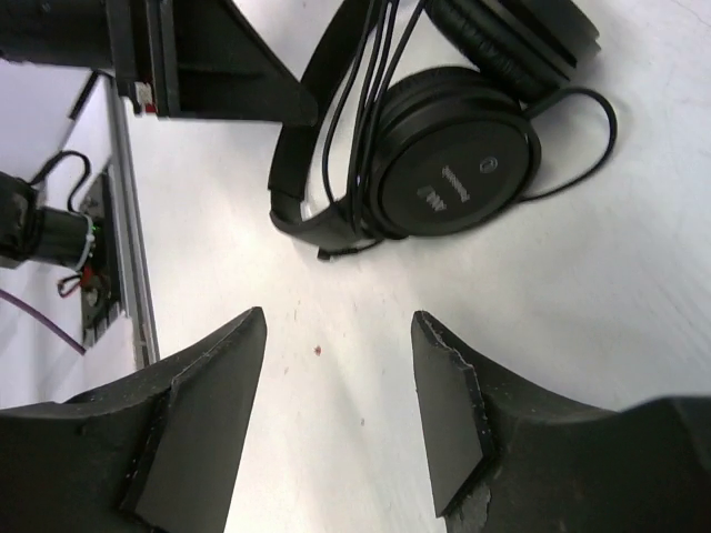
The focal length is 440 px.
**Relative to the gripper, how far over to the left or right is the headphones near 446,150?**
right 3.9cm

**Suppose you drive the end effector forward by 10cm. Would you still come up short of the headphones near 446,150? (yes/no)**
no

